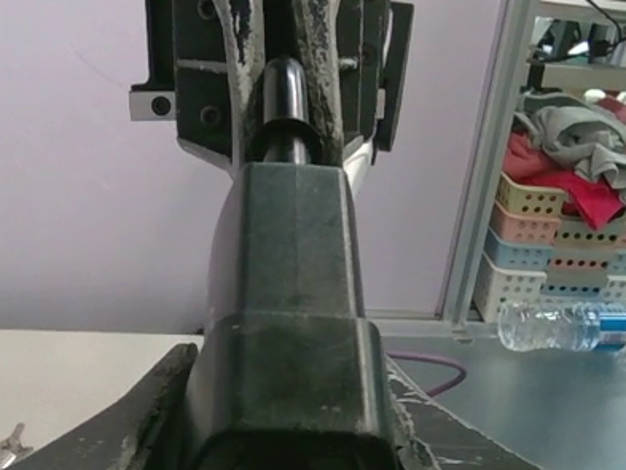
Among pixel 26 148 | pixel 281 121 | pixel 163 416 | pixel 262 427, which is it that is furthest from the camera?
pixel 26 148

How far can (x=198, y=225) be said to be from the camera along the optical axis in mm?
813

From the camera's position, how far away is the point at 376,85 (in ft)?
0.679

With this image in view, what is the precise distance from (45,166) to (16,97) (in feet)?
0.259

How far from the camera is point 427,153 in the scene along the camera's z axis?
2.648 feet

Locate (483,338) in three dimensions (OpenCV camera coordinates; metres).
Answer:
(0.212, 0.130, 0.860)

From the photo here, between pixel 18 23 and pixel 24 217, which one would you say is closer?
pixel 18 23

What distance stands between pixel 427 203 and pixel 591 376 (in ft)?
0.916

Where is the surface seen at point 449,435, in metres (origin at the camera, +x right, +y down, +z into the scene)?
(0.018, 0.027, 0.091)

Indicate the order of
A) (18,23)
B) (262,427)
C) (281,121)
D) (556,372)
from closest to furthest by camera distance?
(262,427), (281,121), (18,23), (556,372)

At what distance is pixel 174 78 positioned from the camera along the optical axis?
0.607ft

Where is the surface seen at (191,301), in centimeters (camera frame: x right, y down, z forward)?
(-15.3, 8.5, 85.3)

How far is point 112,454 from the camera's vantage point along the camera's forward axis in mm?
83

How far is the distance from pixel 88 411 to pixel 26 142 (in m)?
0.304

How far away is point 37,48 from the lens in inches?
27.90

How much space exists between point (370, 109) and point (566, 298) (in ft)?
2.393

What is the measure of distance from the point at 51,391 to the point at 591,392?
23.23 inches

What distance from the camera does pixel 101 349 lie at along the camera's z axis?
759 millimetres

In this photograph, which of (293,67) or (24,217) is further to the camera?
(24,217)

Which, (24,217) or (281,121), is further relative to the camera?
(24,217)

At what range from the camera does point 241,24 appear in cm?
15.3

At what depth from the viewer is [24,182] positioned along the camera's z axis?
0.764 meters

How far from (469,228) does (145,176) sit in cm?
39.0
